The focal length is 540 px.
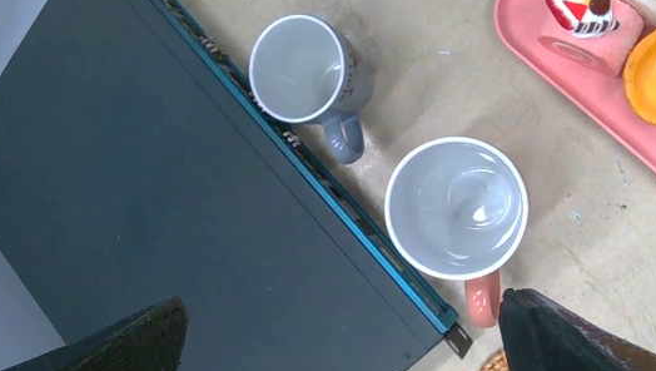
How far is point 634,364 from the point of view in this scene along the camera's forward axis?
0.084 meters

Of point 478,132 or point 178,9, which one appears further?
point 178,9

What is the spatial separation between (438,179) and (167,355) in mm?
210

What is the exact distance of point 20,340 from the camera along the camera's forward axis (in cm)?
54.8

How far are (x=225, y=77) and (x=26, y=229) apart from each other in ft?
0.833

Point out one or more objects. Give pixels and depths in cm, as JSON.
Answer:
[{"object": "grey mug", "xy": [301, 69], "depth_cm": 36.0}, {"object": "table", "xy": [641, 293], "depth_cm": 34.5}, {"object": "orange mug", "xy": [456, 209], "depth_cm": 34.0}, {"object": "black box", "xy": [129, 232], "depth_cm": 47.4}]

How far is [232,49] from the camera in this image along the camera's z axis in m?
0.478

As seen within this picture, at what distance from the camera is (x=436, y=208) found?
31.3cm

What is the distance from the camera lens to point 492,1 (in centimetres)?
38.4

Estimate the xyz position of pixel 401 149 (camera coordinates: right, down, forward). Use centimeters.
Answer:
(5.7, -2.7, 41.6)

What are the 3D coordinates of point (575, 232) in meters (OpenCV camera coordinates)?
(0.174, 0.033, 0.363)

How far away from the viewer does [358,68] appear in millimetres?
372

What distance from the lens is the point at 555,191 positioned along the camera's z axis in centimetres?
36.8

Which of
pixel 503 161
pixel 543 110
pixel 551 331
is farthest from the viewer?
pixel 543 110

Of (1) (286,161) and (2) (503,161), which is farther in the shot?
(1) (286,161)

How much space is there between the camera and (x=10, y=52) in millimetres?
610

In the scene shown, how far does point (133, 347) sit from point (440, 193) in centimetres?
22.5

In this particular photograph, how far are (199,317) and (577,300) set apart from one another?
295 mm
